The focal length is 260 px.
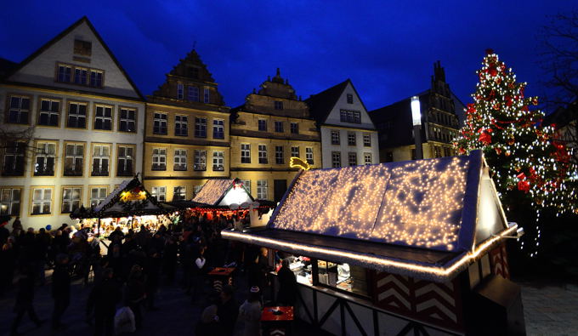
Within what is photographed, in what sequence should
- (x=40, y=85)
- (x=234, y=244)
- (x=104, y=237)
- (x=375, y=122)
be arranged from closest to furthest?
(x=234, y=244) < (x=104, y=237) < (x=40, y=85) < (x=375, y=122)

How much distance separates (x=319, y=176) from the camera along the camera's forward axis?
832cm

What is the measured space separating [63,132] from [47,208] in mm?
5429

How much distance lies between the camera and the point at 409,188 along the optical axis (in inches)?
229

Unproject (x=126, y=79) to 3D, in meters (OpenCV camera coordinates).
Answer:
(-13.17, -7.15, 21.03)

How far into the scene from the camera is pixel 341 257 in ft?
15.7

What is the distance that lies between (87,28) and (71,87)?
16.0 ft

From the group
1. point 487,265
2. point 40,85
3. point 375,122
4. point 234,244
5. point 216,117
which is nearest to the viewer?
point 487,265

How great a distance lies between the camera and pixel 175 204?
56.7 ft

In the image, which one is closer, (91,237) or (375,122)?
(91,237)

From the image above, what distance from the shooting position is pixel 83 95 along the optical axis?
19.2 meters

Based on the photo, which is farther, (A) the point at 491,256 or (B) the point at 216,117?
(B) the point at 216,117

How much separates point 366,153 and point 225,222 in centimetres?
2104

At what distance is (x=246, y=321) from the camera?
200 inches

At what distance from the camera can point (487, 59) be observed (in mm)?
11750

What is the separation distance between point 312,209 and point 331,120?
23.5 m

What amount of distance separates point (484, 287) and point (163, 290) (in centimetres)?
952

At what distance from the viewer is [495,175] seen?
10.5 meters

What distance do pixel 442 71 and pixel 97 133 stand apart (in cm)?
4038

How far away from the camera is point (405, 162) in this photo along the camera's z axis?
6.55 meters

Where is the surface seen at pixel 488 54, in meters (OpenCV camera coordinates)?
(9.00, -5.11, 11.74)

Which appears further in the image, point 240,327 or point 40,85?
point 40,85

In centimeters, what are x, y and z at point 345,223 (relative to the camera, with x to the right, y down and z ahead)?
(136, 133, 626)
